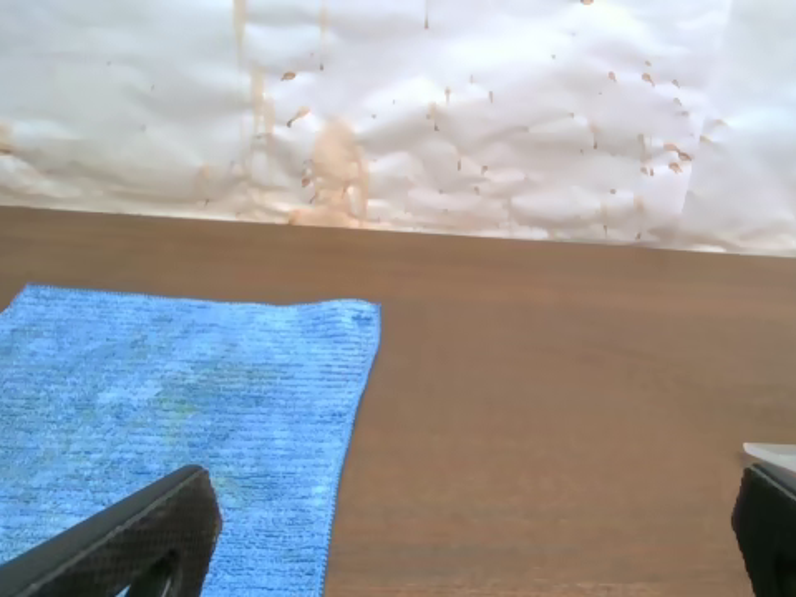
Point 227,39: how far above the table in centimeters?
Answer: 18.8 centimeters
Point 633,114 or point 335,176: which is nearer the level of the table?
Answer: Point 335,176
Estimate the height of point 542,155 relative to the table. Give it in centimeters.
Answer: 9.6 centimeters
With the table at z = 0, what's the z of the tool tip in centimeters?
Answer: 17.1 centimeters
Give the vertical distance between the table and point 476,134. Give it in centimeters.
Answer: 11.3 centimeters
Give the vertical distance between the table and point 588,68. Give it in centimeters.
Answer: 18.8 centimeters
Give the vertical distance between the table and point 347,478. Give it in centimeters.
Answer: 0.0 centimeters
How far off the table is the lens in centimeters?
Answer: 25.1 centimeters
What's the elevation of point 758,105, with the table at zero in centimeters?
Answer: 16.6 centimeters
